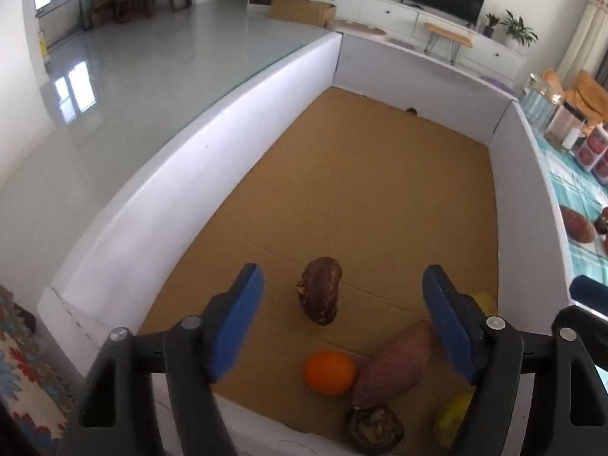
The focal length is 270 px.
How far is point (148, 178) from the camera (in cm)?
13.3
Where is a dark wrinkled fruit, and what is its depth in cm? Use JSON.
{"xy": [374, 429], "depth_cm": 12.4}
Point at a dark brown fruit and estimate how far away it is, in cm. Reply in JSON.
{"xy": [321, 296], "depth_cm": 15.6}
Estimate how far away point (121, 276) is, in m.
0.126
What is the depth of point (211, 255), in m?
0.207
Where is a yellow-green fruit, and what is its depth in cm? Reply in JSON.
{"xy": [452, 418], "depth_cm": 13.0}
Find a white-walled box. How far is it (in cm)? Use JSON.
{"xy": [204, 152], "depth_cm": 18.3}
